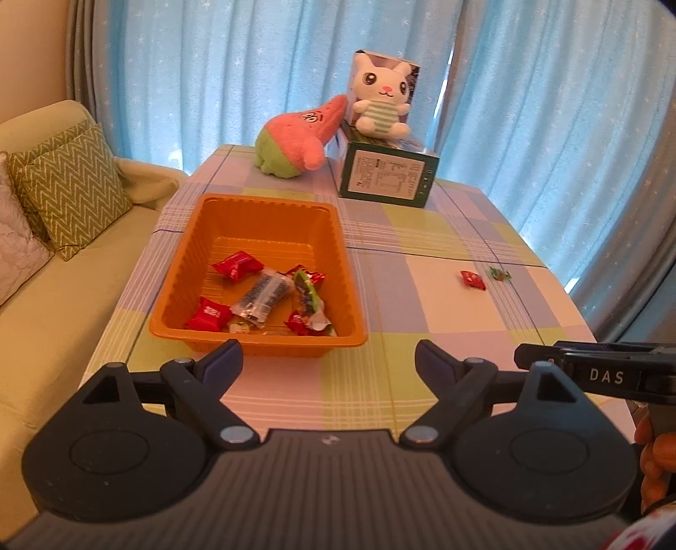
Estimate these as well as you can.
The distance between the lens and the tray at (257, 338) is 283 mm.
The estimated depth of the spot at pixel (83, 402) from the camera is 60 mm.
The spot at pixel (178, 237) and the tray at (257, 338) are 286 mm apart.
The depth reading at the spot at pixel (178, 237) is 472 mm.
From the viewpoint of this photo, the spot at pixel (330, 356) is 361 mm away.
